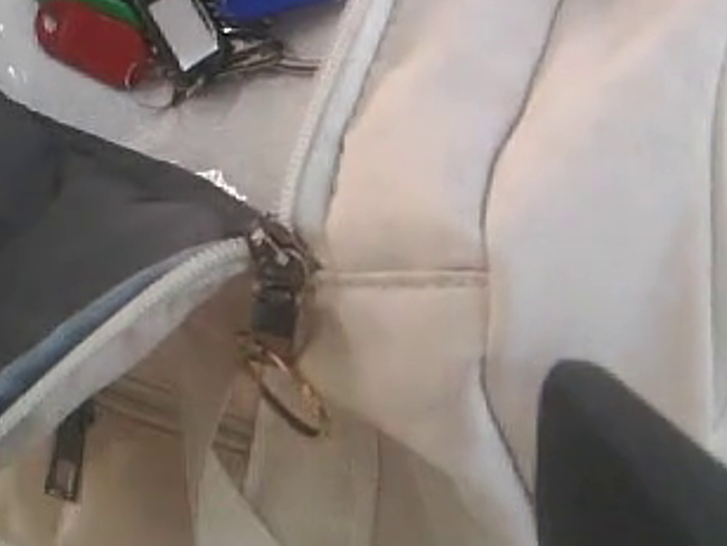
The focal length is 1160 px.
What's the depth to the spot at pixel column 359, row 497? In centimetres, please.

Estimated at 29.8 centimetres.

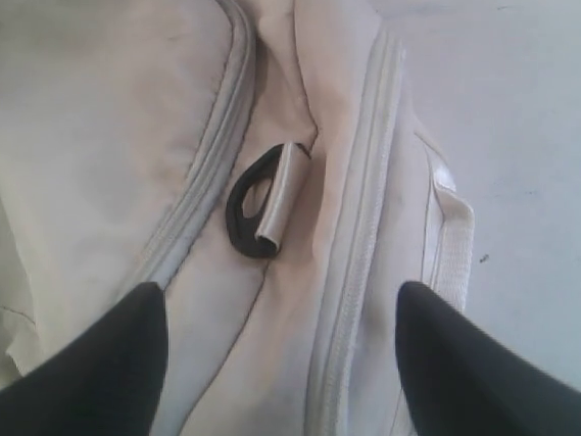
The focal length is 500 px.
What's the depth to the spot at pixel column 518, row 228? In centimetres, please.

Estimated at 33.2 centimetres.

